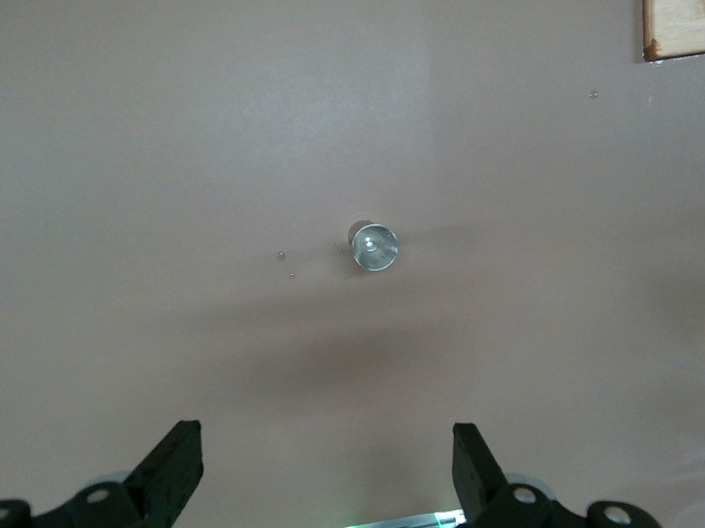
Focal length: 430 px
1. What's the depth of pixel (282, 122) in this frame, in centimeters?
51.8 cm
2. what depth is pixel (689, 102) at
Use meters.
0.553 m
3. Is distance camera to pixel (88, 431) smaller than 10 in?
nope
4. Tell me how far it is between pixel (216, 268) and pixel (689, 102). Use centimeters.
65.1 cm
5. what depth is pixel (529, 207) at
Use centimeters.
56.4 cm
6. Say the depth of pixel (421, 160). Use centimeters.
54.0 cm
